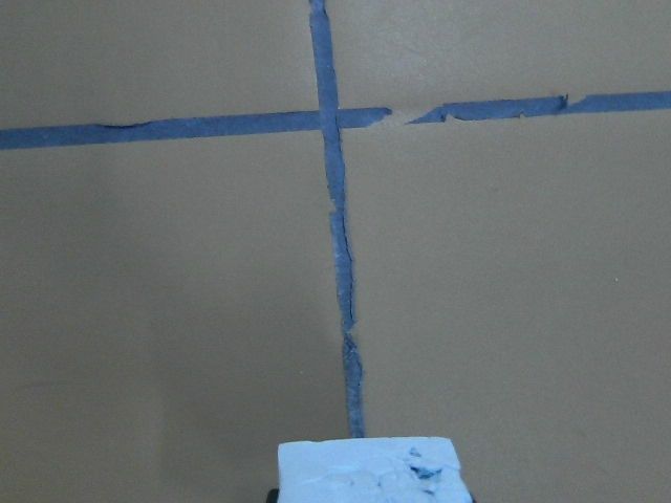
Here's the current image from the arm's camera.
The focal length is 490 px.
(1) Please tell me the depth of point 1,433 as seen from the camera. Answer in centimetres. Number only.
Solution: 21.4
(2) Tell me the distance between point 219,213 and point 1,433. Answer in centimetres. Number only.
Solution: 13.7
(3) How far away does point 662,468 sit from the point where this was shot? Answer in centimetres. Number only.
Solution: 24.0
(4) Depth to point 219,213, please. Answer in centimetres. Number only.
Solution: 23.5
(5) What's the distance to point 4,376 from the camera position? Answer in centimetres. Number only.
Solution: 21.7
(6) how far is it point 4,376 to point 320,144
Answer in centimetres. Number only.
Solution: 18.0
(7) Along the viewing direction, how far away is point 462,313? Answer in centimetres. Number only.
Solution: 24.0
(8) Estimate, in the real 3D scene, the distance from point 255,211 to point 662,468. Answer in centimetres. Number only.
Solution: 23.8
